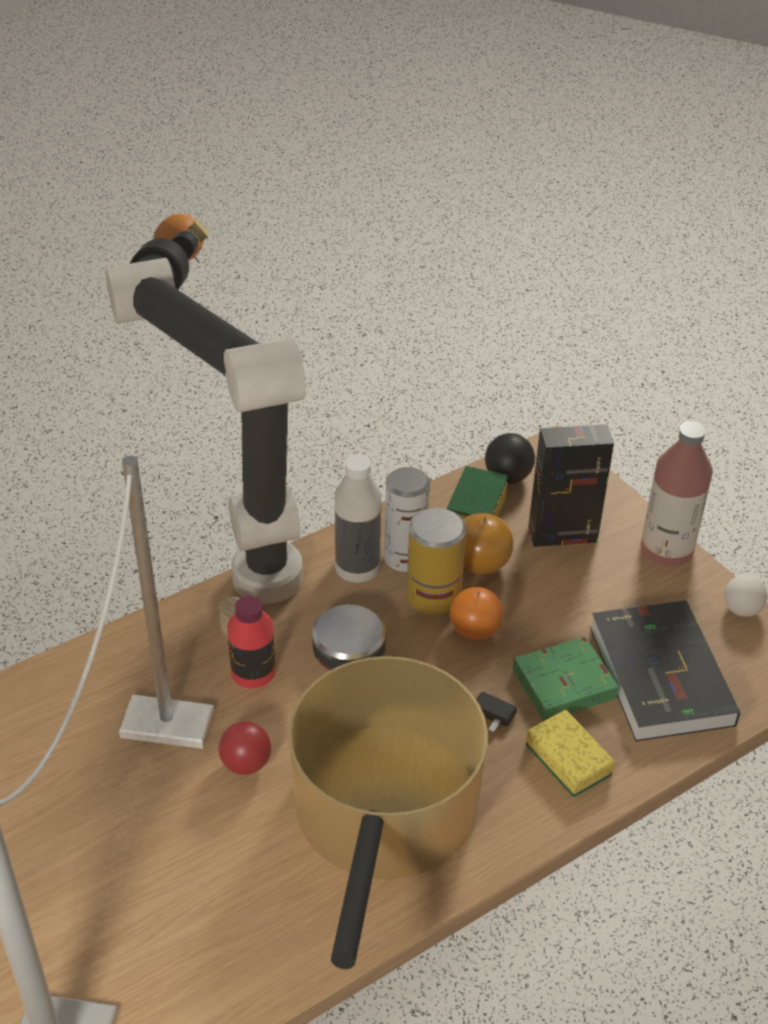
Out of the ball at (244, 748) and the box at (570, 484), which one is the farther away?
box
Checking: how far is the can at (435, 560) from my camera right now? Measure in feet.
5.3
Does point (226, 6) appear closer to the camera than point (337, 608) in this picture? Return a boolean.
false
Depth to point (420, 774), please. Measure in feet.
4.9
Estimate depth: point (348, 569). Measure in feet.
5.6
how far apart point (420, 774) and point (348, 569)
Measure in feet.
1.0
Quick check: how far is the can at (435, 560) from the box at (570, 484)? Measure in feet.
0.7
Compute the norm of the vector from the ball at (244, 748) to the bottle at (357, 522). Measure in feet.
1.0
